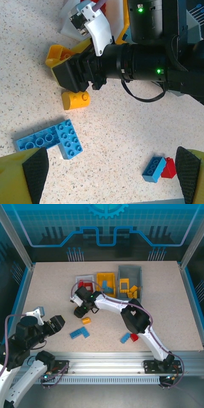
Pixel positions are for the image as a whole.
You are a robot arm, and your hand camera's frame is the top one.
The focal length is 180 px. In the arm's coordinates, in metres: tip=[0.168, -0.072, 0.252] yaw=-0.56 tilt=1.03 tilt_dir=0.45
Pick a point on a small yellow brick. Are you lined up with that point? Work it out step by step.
Small yellow brick: pixel (75, 100)
Going straight down, the gripper lands at: (4, 154)
Error right in the image ≈ 0.095 m
Error up in the image ≈ 0.096 m
Image right, in the arm's axes = (cos(yaw), sin(yaw)) = (cos(-0.56), sin(-0.56)) = (0.847, -0.531)
Image up, in the arm's axes = (-sin(yaw), cos(yaw)) = (0.531, 0.847)
Move = error right × image right + error up × image up = 0.095 × (0.847, -0.531) + 0.096 × (0.531, 0.847) = (0.131, 0.031) m
New position = tip + move = (0.168, -0.072) + (0.131, 0.031) = (0.299, -0.041) m
Distance to move = √(0.131² + 0.031²) = 0.135 m
Lined up (within 0.02 m)? 0.135 ≥ 0.02, so no
